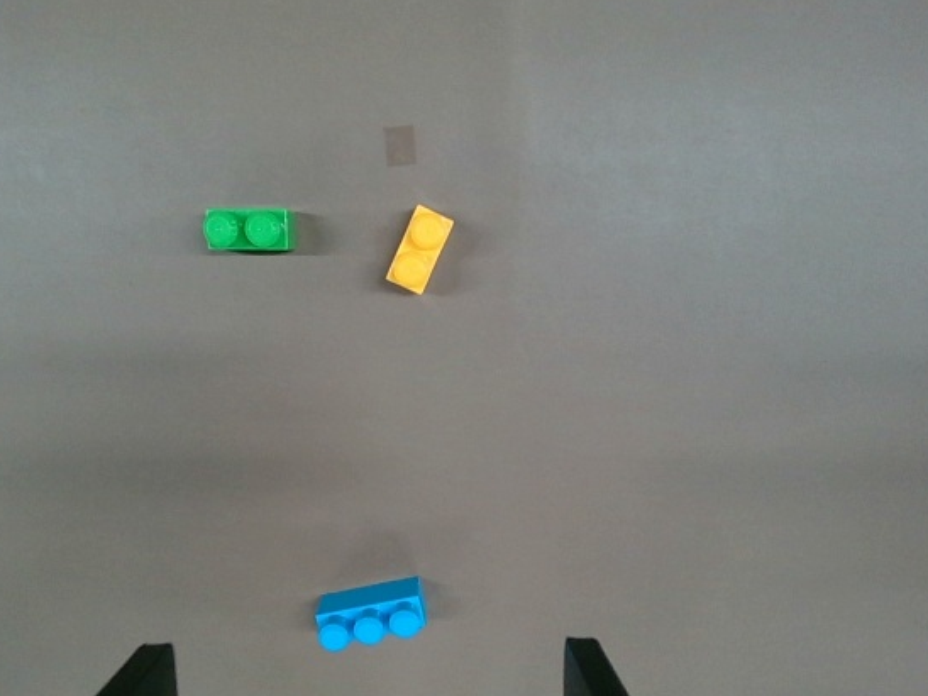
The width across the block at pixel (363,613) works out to 5 cm.
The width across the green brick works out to 3 cm.
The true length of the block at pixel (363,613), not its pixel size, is 10 cm.
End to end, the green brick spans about 7 cm.
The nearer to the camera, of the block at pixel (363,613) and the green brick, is the green brick.
